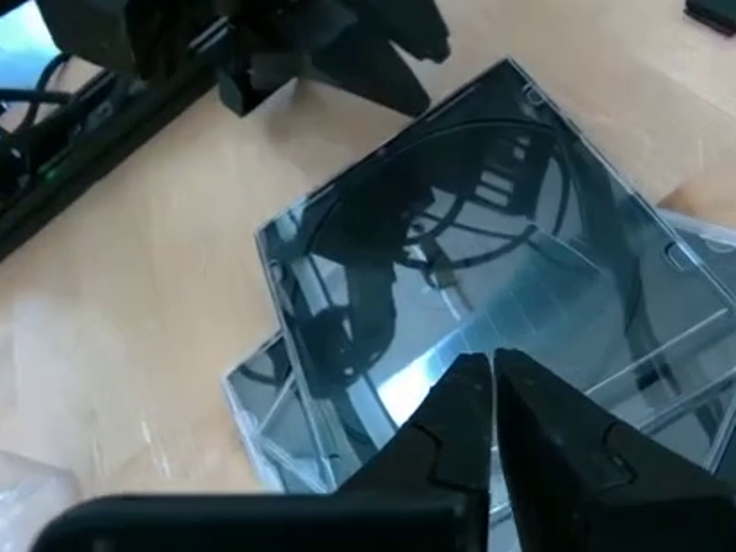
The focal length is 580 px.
Prompt: Tell me which of pixel (408, 462) and pixel (282, 380) is more distant from the lens. Return JSON.
Response: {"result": "pixel (282, 380)"}

Prompt: What's the distance to pixel (651, 184) from the camera position? I need it in millimetres. Return JSON.
Response: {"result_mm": 180}

Prompt: What's the distance to pixel (647, 451) from the camera position? I need it in millimetres. Return JSON.
Response: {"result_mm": 64}

Prompt: between pixel (642, 173) and pixel (572, 469) which is further from camera
Return JSON.
Response: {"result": "pixel (642, 173)"}

Prompt: I want to know how far pixel (556, 209) is from the camera. I need it in millimetres. Return JSON.
Response: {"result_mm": 173}

Prompt: Estimate how far pixel (282, 380) lies from pixel (572, 469) in the physical scene. I need it in millimetres. Return JSON.
Response: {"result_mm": 149}

Prompt: how far pixel (651, 184) from pixel (408, 462)
I need it in millimetres. Return JSON.
Response: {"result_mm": 154}

